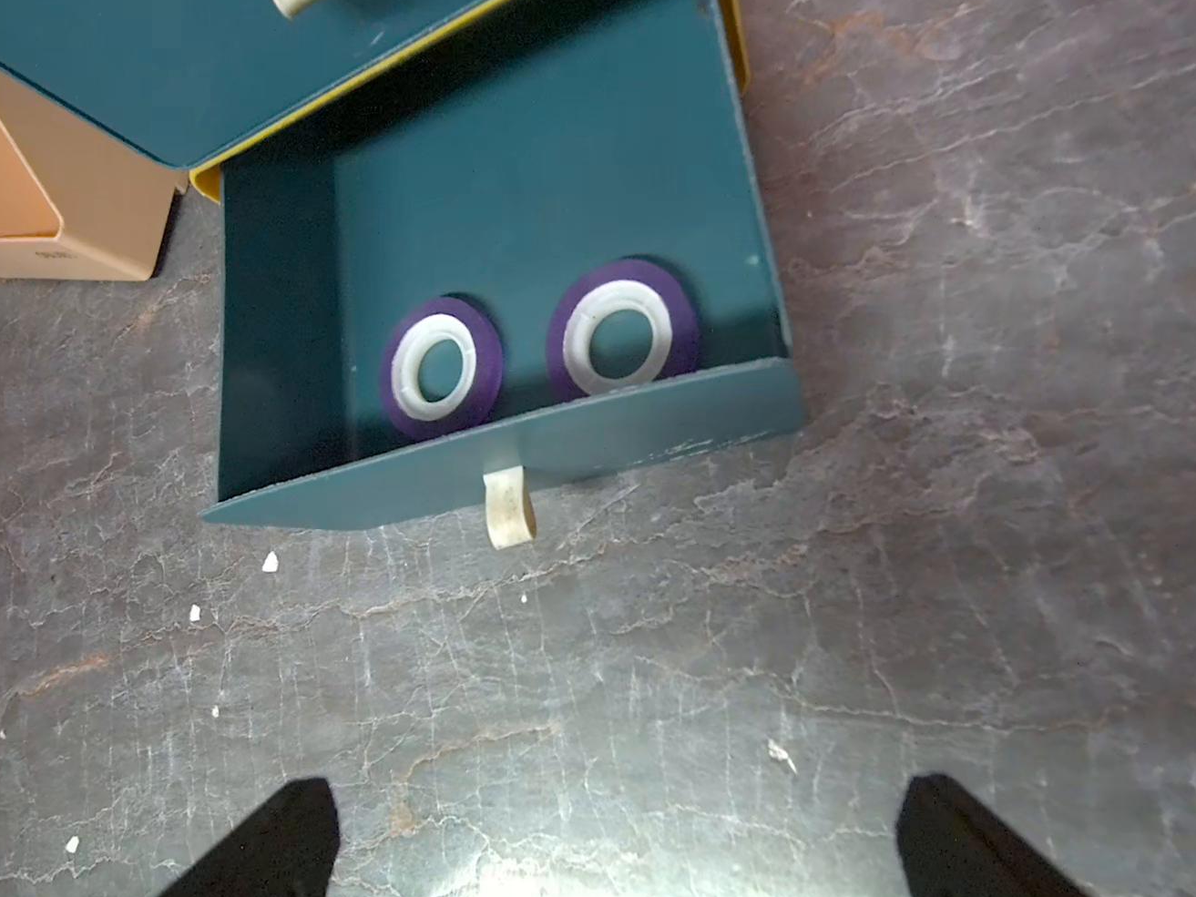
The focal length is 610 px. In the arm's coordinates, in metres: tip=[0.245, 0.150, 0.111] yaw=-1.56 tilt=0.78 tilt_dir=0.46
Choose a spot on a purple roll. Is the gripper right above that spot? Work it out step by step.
Purple roll: at (445, 321)
Where the gripper would land: (739, 720)
Offset right in the picture ≈ -0.108 m
Offset up in the picture ≈ 0.133 m
Picture right, in the arm's axes = (cos(yaw), sin(yaw)) = (cos(-1.56), sin(-1.56)) = (0.011, -1.000)
Picture up, in the arm's axes = (-sin(yaw), cos(yaw)) = (1.000, 0.011)
Move = offset right · picture right + offset up · picture up = -0.108 · (0.011, -1.000) + 0.133 · (1.000, 0.011) = (0.132, 0.109) m
New position = tip + move = (0.245, 0.150) + (0.132, 0.109) = (0.377, 0.259) m
Length of the move = √(0.132² + 0.109²) = 0.171 m
Lined up (within 0.02 m)? 0.171 ≥ 0.02, so no
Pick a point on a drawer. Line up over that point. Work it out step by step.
Drawer: at (536, 153)
Where the gripper would land: (739, 720)
Offset right in the picture ≈ -0.071 m
Offset up in the picture ≈ 0.197 m
Picture right, in the arm's axes = (cos(yaw), sin(yaw)) = (cos(-1.56), sin(-1.56)) = (0.011, -1.000)
Picture up, in the arm's axes = (-sin(yaw), cos(yaw)) = (1.000, 0.011)
Move = offset right · picture right + offset up · picture up = -0.071 · (0.011, -1.000) + 0.197 · (1.000, 0.011) = (0.196, 0.073) m
New position = tip + move = (0.245, 0.150) + (0.196, 0.073) = (0.441, 0.223) m
Length of the move = √(0.196² + 0.073²) = 0.209 m
Already lined up (within 0.02 m)? 0.209 ≥ 0.02, so no
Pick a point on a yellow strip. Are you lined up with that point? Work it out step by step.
Yellow strip: at (209, 179)
Where the gripper would land: (739, 720)
Offset right in the picture ≈ -0.166 m
Offset up in the picture ≈ 0.168 m
Picture right, in the arm's axes = (cos(yaw), sin(yaw)) = (cos(-1.56), sin(-1.56)) = (0.011, -1.000)
Picture up, in the arm's axes = (-sin(yaw), cos(yaw)) = (1.000, 0.011)
Move = offset right · picture right + offset up · picture up = -0.166 · (0.011, -1.000) + 0.168 · (1.000, 0.011) = (0.166, 0.168) m
New position = tip + move = (0.245, 0.150) + (0.166, 0.168) = (0.411, 0.318) m
Length of the move = √(0.166² + 0.168²) = 0.236 m
Lined up (within 0.02 m)? 0.236 ≥ 0.02, so no
